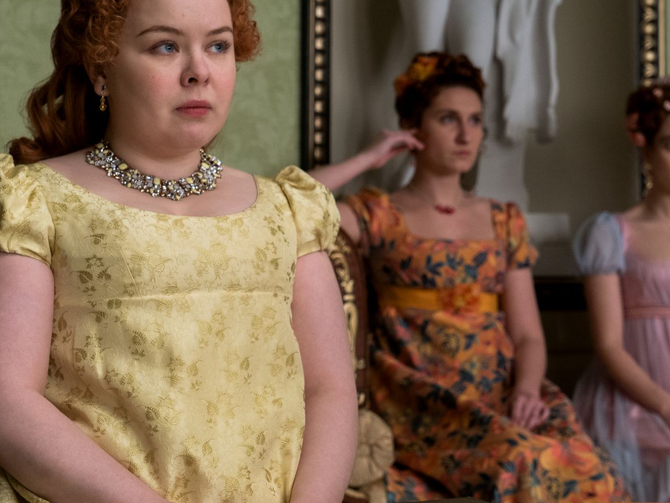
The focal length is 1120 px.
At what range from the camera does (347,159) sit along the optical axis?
3682 millimetres

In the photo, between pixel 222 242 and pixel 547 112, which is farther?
pixel 547 112

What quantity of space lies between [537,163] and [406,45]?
71cm

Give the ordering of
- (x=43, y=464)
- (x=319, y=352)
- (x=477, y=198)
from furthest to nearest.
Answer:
(x=477, y=198) > (x=319, y=352) > (x=43, y=464)

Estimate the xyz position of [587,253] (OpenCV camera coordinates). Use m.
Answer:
(0.75, 0.01, 3.37)

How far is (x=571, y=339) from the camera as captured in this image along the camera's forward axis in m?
3.93

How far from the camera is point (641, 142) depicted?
3.54 meters

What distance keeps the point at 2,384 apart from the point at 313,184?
0.57m

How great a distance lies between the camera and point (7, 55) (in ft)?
10.6

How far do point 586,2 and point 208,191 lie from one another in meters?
2.96

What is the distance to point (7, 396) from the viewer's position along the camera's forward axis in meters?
1.39

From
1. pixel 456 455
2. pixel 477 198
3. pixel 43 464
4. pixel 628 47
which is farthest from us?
pixel 628 47

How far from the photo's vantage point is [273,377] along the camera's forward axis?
1574 mm

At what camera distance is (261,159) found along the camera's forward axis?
3.58 metres

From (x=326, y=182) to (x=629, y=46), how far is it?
5.04ft

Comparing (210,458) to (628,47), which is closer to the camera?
(210,458)

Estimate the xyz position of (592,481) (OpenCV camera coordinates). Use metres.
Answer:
(0.62, 0.55, 2.73)

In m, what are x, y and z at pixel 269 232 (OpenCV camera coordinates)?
(-0.09, -0.03, 1.58)

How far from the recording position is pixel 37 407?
4.58 feet

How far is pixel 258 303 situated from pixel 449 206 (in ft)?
5.90

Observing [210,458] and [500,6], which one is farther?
[500,6]

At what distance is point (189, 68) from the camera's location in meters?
1.52

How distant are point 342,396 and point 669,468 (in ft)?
5.15
